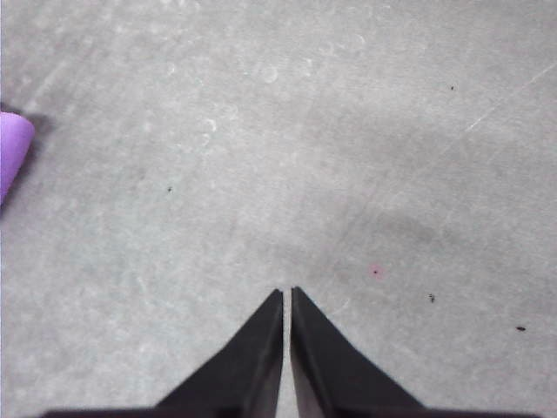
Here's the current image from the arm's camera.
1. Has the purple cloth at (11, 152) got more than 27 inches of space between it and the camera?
No.
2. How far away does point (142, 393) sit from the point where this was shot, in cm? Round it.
25
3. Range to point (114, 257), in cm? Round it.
28
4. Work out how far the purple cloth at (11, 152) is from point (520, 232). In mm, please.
352
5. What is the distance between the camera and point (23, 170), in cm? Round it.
31
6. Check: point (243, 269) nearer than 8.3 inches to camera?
No.
